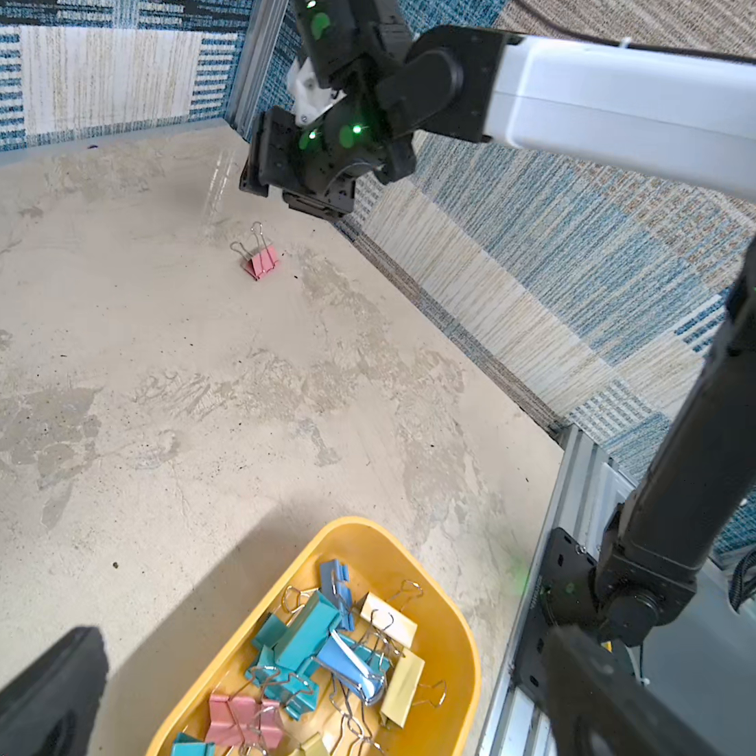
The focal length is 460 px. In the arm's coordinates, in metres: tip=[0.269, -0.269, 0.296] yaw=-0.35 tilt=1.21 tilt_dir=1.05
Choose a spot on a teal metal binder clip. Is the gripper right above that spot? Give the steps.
Teal metal binder clip: at (193, 754)
Going straight down, the gripper lands at: (161, 744)
Offset right in the image: about 0.023 m
Offset up in the image: about -0.001 m
Image right, in the arm's axes = (cos(yaw), sin(yaw)) = (cos(-0.35), sin(-0.35)) = (0.939, -0.343)
Image up, in the arm's axes = (-sin(yaw), cos(yaw)) = (0.343, 0.939)
Move = offset right * image right + offset up * image up = 0.023 * (0.939, -0.343) + (-0.001) * (0.343, 0.939) = (0.021, -0.009) m
New position = tip + move = (0.269, -0.269) + (0.021, -0.009) = (0.290, -0.278) m
Length of the move = sqrt(0.021^2 + (-0.009)^2) = 0.023 m
Lined up (within 0.02 m)? 0.023 >= 0.02, so no
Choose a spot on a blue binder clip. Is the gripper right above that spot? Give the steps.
Blue binder clip: at (334, 577)
Going straight down, the gripper lands at: (161, 744)
Offset right in the image: about 0.120 m
Offset up in the image: about 0.114 m
Image right, in the arm's axes = (cos(yaw), sin(yaw)) = (cos(-0.35), sin(-0.35)) = (0.939, -0.343)
Image up, in the arm's axes = (-sin(yaw), cos(yaw)) = (0.343, 0.939)
Move = offset right * image right + offset up * image up = 0.120 * (0.939, -0.343) + 0.114 * (0.343, 0.939) = (0.152, 0.066) m
New position = tip + move = (0.269, -0.269) + (0.152, 0.066) = (0.421, -0.203) m
Length of the move = sqrt(0.152^2 + 0.066^2) = 0.166 m
Lined up (within 0.02 m)? 0.166 >= 0.02, so no
